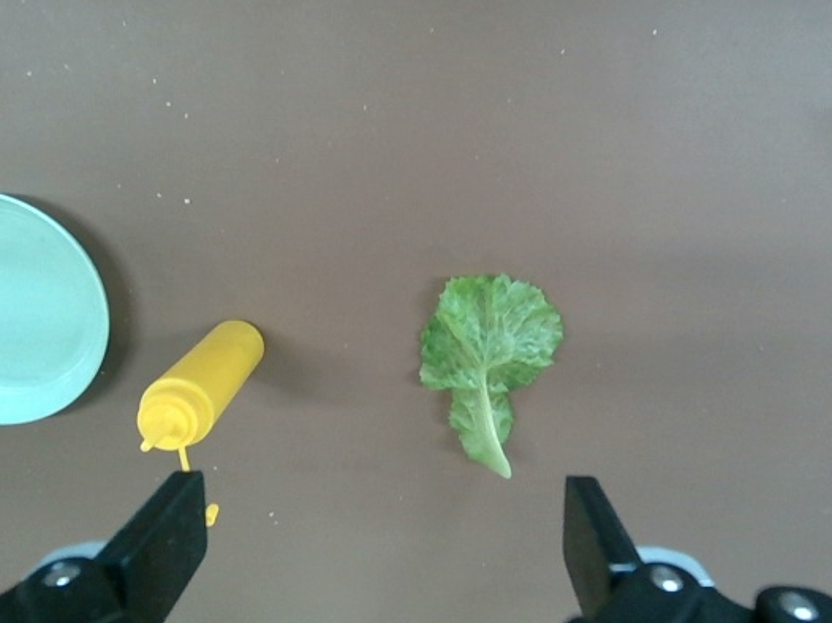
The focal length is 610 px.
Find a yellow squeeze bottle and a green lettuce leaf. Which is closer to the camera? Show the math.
Yellow squeeze bottle: at (204, 386), depth ≈ 38.9 cm
Green lettuce leaf: at (489, 343), depth ≈ 50.6 cm
Compare the depths: 38.9 < 50.6
Closer to the camera: yellow squeeze bottle
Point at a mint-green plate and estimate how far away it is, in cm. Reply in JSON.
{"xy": [2, 304], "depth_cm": 51.2}
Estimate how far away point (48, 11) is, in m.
0.465
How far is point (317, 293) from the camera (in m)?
0.517
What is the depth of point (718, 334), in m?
0.529
